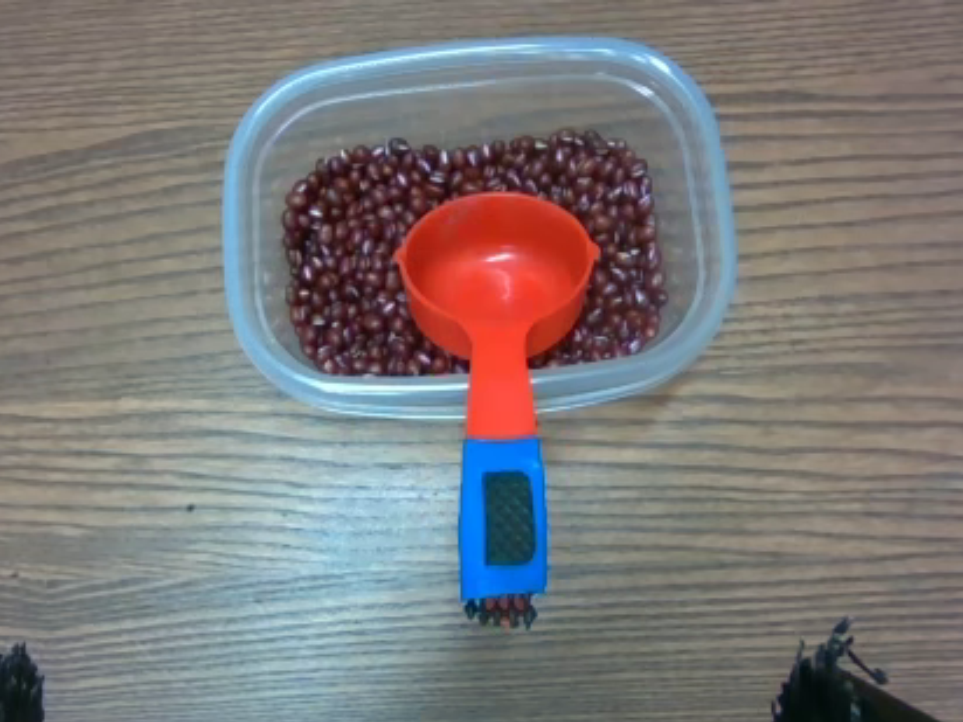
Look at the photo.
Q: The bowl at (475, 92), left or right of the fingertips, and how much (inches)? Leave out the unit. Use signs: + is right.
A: 0.8
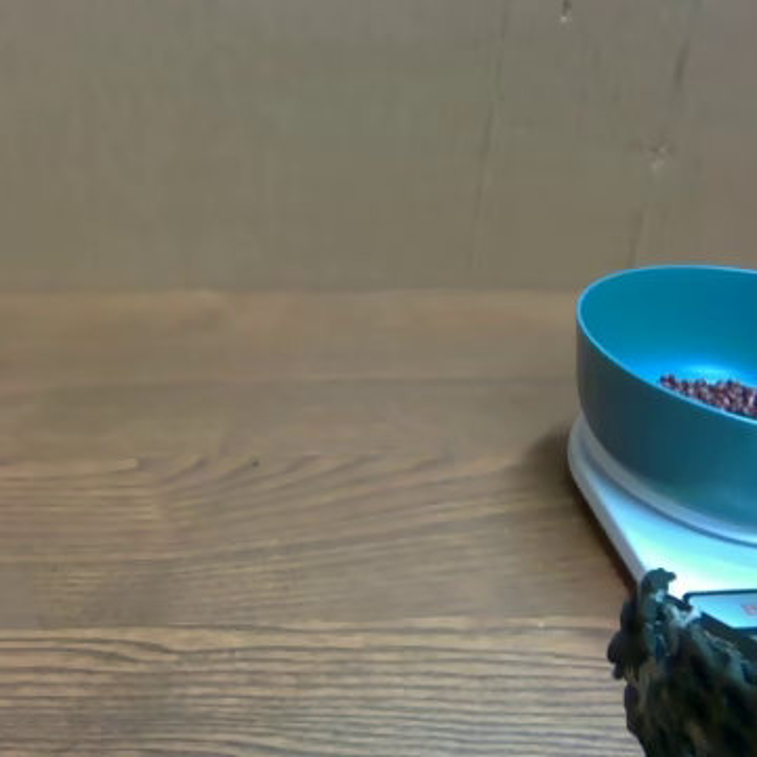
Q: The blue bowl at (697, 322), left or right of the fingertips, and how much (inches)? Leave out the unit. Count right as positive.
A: 8.8
